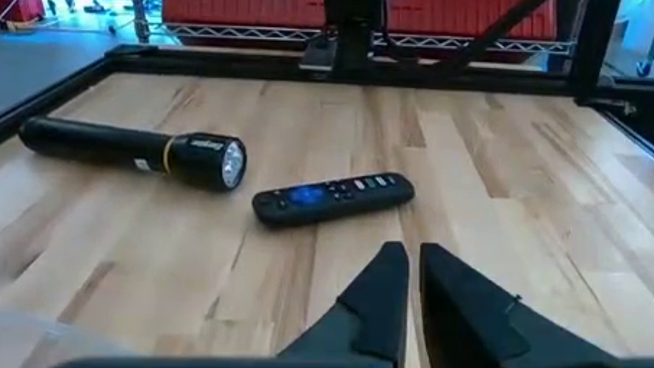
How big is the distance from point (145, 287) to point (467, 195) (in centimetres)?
25.6

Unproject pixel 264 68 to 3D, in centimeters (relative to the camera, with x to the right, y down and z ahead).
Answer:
(-8.8, -16.7, 68.9)

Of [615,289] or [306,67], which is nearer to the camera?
[615,289]

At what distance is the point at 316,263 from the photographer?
1.031ft

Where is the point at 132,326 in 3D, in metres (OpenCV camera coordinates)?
(-0.106, 0.078, 0.266)

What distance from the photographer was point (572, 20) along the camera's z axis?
70.8 cm

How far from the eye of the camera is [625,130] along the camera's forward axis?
539 mm

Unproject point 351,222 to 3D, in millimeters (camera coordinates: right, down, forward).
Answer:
(19, 30, 356)

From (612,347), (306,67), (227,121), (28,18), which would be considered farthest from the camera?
(28,18)

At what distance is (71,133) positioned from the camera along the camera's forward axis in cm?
43.3

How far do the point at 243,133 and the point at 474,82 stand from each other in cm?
36.1

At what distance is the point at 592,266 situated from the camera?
1.036ft

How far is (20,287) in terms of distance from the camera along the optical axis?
0.291 m

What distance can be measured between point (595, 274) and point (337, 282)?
0.181m

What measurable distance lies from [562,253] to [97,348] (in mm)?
303

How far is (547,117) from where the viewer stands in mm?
570

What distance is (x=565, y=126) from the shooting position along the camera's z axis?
54.7 centimetres

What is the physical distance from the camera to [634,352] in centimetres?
25.0

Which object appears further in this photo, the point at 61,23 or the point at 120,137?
the point at 61,23

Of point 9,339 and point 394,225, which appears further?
point 394,225

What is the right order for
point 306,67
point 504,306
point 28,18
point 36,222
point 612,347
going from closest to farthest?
point 504,306, point 612,347, point 36,222, point 306,67, point 28,18

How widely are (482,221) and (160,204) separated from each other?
0.823 feet

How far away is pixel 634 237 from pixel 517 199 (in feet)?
0.310
